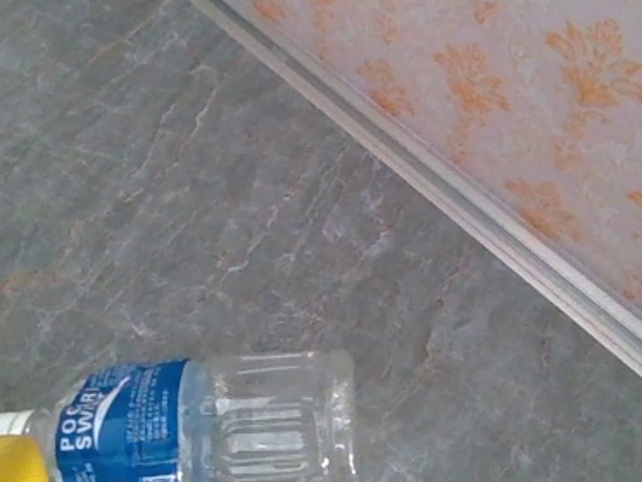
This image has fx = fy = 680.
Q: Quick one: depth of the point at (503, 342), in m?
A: 0.345 m
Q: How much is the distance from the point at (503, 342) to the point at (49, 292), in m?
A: 0.246 m
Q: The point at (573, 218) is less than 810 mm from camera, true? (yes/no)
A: yes
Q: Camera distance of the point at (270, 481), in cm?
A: 27.5 cm
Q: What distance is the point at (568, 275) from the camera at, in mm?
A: 413 mm
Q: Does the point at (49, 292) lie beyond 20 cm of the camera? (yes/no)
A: yes
